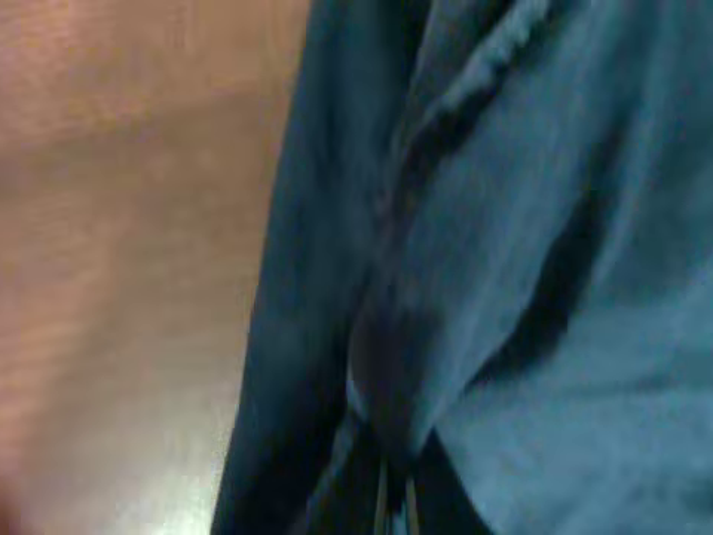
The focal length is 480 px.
**Question:** What's the camera depth reading for pixel (262, 26)?
**Answer:** From where the picture was taken, pixel (262, 26) is about 14.4 cm away.

**Question:** depth from camera for the navy cloth at pixel (594, 223)
**Answer:** From the viewpoint of this photo, the navy cloth at pixel (594, 223) is 15.8 cm away.

**Question:** Depth to pixel (176, 458), please.
**Answer:** In this image, the depth of pixel (176, 458) is roughly 17.4 cm.

**Question:** Between pixel (667, 187) and the navy cloth at pixel (594, 223), how far is it?
**Answer:** The actual distance between the navy cloth at pixel (594, 223) and pixel (667, 187) is close to 2.8 cm.

**Question:** Could you estimate how far pixel (299, 21) is from the camera?
**Answer:** Seen from the camera, pixel (299, 21) lies at a depth of 14.3 cm.

**Question:** How far apart, point to point, are pixel (176, 458) and pixel (85, 312)?
**Answer:** The direct distance between pixel (176, 458) and pixel (85, 312) works out to 5.9 cm.

**Question:** How far away does pixel (165, 193) sit from the point where this was shot?
**Answer:** The camera sees pixel (165, 193) at a depth of 15.5 cm.

**Question:** Report the depth value at pixel (85, 312).
**Answer:** The distance between the lens and pixel (85, 312) is 16.3 cm.

